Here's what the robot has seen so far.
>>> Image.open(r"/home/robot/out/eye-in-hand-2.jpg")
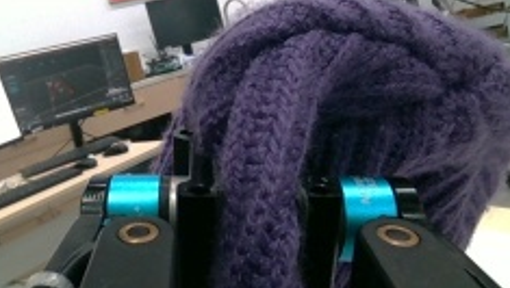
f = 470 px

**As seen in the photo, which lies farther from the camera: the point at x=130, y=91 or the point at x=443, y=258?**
That's the point at x=130, y=91.

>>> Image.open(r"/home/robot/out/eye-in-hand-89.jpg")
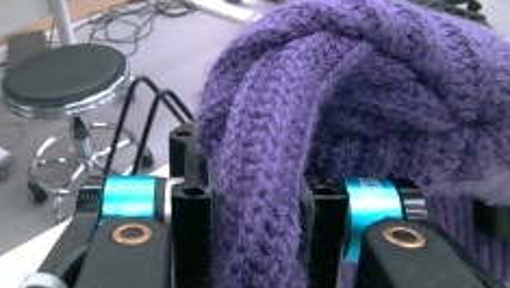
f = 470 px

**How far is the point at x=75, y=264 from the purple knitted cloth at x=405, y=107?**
It comes to 0.071 meters.

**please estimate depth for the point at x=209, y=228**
Approximately 0.083 meters.

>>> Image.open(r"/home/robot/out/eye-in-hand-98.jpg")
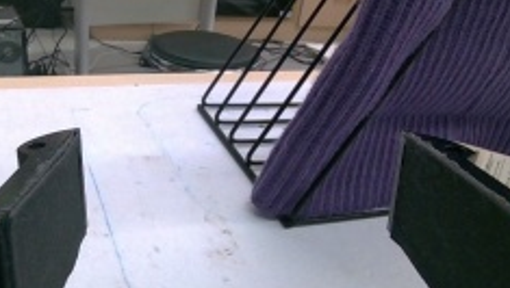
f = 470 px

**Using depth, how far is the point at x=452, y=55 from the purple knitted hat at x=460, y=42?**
They're about 0.008 meters apart.

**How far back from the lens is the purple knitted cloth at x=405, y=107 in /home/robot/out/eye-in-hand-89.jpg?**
Depth: 0.101 meters.

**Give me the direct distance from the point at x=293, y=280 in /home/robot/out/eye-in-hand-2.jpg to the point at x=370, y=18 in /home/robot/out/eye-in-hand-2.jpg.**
They're about 0.052 meters apart.

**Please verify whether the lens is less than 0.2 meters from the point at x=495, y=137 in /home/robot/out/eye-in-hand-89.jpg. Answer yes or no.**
Yes

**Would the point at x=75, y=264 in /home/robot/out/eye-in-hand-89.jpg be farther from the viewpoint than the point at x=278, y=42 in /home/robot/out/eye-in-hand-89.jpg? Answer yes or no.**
No

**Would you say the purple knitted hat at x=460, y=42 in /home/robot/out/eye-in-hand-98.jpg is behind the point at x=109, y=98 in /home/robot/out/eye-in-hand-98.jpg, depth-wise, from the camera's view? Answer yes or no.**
No

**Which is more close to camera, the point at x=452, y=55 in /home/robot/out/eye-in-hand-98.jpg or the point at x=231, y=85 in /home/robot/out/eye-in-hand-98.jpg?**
Going with the point at x=452, y=55 in /home/robot/out/eye-in-hand-98.jpg.

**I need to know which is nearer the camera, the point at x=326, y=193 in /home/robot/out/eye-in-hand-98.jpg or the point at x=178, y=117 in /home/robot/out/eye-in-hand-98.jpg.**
Looks like the point at x=326, y=193 in /home/robot/out/eye-in-hand-98.jpg.

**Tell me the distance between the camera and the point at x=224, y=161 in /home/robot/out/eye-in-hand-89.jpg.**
0.083 meters from the camera.

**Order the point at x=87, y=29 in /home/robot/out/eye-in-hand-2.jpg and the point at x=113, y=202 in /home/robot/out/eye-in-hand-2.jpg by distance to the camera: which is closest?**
Pretty sure it's the point at x=113, y=202 in /home/robot/out/eye-in-hand-2.jpg.

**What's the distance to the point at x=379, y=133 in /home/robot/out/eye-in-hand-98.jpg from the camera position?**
Maybe 0.277 meters.

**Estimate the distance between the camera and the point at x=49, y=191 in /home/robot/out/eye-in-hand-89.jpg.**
1.326 meters or so.

